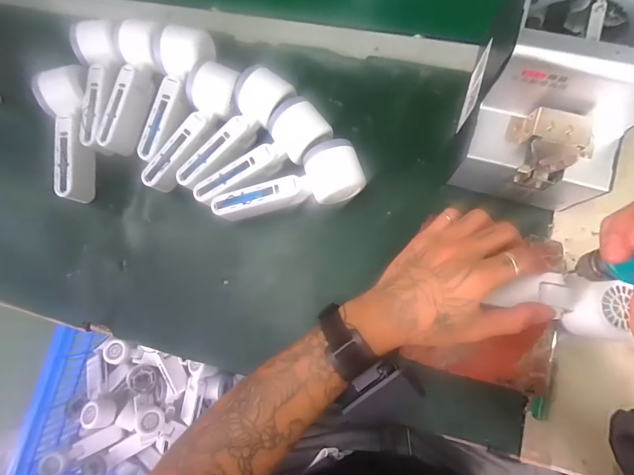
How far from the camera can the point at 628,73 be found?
0.795ft

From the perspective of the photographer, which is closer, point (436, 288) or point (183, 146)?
point (436, 288)

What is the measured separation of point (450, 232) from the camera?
0.969ft

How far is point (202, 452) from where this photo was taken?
278 millimetres

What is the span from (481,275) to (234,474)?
0.846 feet

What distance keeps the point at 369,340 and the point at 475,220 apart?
13.9cm

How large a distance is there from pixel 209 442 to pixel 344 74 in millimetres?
415

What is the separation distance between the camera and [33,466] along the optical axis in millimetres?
655

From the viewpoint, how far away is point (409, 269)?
0.975 ft

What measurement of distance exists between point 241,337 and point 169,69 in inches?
12.55

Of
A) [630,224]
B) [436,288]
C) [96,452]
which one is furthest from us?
[96,452]

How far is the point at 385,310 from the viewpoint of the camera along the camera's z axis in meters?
0.294

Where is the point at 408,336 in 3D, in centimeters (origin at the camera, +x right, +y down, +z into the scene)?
(7.8, 8.5, 28.7)

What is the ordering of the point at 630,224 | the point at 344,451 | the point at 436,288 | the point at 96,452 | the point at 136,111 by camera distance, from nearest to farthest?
the point at 630,224, the point at 436,288, the point at 136,111, the point at 344,451, the point at 96,452

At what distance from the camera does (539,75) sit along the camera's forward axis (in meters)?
0.262

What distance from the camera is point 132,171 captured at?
427 mm

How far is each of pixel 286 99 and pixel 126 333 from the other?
32.2 cm

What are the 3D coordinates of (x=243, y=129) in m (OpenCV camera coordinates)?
(-0.084, -0.123, 0.383)

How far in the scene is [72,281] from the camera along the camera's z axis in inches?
15.55

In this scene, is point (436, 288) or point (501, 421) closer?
point (436, 288)

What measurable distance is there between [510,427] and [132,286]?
0.429m

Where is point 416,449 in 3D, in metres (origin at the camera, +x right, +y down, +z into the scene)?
(0.134, 0.286, 0.452)
